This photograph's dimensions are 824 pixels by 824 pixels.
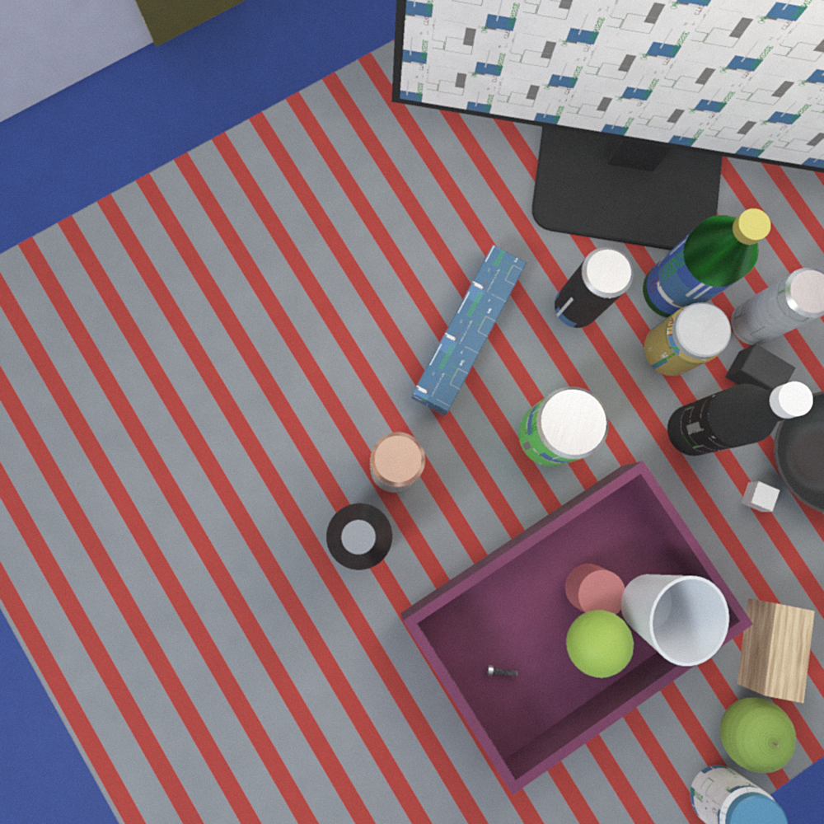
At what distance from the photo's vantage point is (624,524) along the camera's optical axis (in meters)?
0.918

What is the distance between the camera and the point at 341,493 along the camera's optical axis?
0.910 m

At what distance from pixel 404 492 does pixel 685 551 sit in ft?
1.016

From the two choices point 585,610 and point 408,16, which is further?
point 585,610

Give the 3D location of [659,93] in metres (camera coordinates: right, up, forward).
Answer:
(0.241, 0.310, 0.793)

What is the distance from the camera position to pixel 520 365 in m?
0.941

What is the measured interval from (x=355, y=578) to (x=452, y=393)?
231 mm

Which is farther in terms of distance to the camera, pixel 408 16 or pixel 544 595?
pixel 544 595

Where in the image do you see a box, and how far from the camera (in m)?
(468, 330), 0.907 m

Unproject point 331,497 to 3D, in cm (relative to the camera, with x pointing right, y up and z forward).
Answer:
(-9.0, -9.5, 90.9)

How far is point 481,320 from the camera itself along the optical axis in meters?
0.909

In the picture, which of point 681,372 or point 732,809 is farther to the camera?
point 681,372

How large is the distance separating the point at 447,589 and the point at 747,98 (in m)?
0.564

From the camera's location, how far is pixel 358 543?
72.1cm

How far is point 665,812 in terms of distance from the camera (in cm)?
87.9

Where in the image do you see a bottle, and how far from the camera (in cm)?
(735, 417), 78.2 cm

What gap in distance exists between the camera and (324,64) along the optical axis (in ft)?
5.615

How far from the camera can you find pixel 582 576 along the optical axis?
33.76 inches

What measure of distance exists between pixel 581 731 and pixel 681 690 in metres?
0.149
